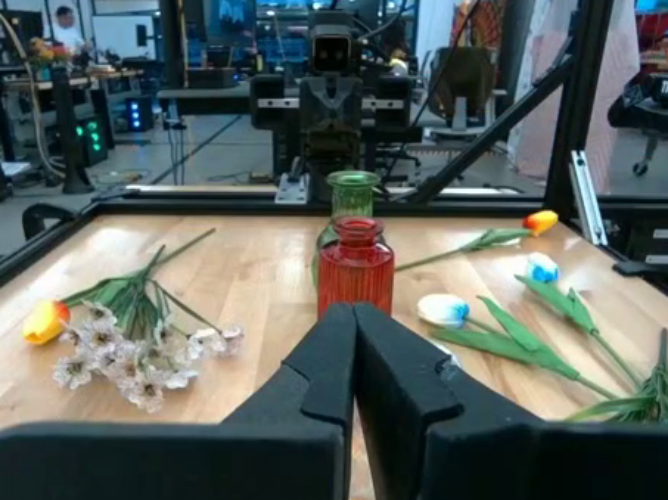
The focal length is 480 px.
Question: On which side, left or right, of the fingers is the thin stem near (580, 379)?
Answer: Right

Question: How should the TCP move, along its own three axes, to reach the leaf near (625, 404)?
Answer: Right 205 millimeters, then down 152 millimeters, then forward 169 millimeters

Question: Would lining up on the red vase near (357, 260) mean heading right?
Answer: Yes

Question: How far away from the viewer does the thin stem near (580, 379) sit?
Answer: 366 millimeters

Question: How far past the fingertips, in the pointing direction, is the red vase near (357, 260)?
Answer: 197 millimeters

